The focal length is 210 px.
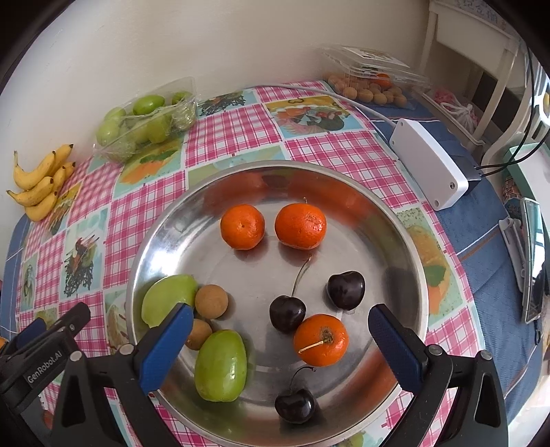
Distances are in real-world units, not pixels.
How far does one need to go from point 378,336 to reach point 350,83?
40.0cm

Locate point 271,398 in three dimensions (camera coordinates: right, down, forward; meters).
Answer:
(-0.005, 0.120, 0.131)

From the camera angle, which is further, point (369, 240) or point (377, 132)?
point (377, 132)

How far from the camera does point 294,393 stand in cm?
11.9

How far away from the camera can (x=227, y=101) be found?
0.30 metres

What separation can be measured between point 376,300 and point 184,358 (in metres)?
0.17

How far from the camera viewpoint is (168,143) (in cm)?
26.2

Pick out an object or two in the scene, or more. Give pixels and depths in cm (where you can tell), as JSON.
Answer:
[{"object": "round steel plate", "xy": [395, 219], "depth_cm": 15.1}, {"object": "white power box", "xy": [428, 163], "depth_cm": 18.1}, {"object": "phone", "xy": [533, 261]}]

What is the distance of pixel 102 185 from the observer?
245 millimetres

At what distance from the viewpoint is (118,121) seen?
0.732 feet

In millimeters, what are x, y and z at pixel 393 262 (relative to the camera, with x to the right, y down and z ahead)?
(92, 16, 152)

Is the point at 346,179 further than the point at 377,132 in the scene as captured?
No

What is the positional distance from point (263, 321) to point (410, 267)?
12.2 centimetres

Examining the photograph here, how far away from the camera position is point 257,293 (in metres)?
0.17

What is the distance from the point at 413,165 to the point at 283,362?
25.1 centimetres

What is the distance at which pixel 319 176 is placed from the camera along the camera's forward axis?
17.7 centimetres

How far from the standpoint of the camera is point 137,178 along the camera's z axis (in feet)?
0.77

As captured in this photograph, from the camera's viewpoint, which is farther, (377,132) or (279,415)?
(377,132)
